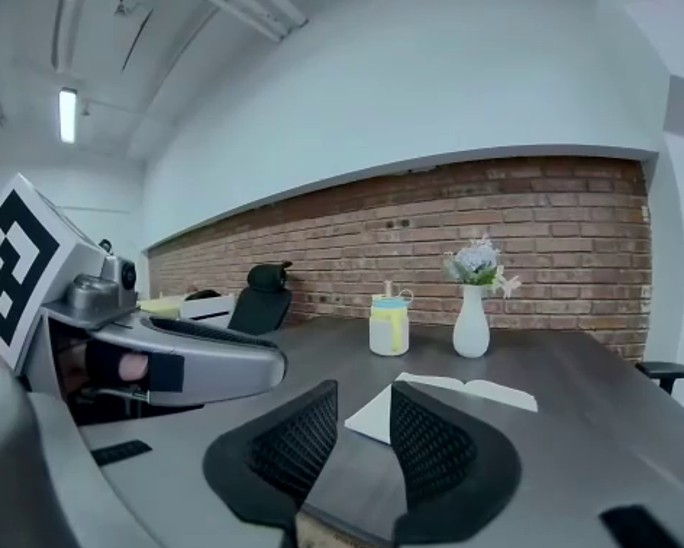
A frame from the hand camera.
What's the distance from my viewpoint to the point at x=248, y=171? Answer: Around 51.4 inches
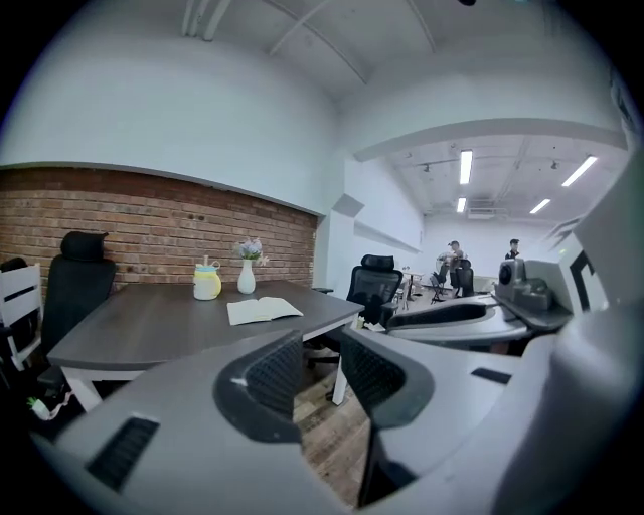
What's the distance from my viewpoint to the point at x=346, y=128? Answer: Around 60.9 inches
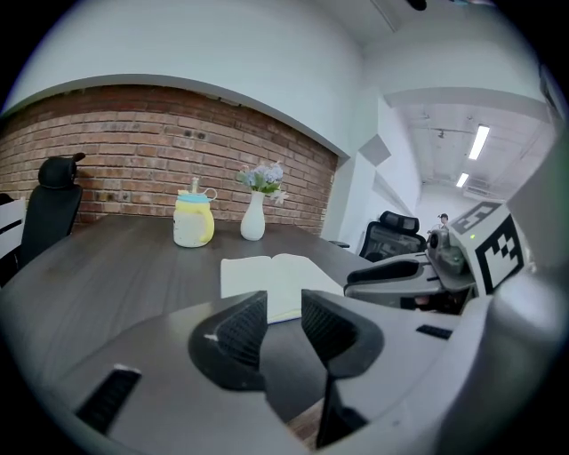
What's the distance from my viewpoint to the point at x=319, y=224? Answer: Around 49.1 inches
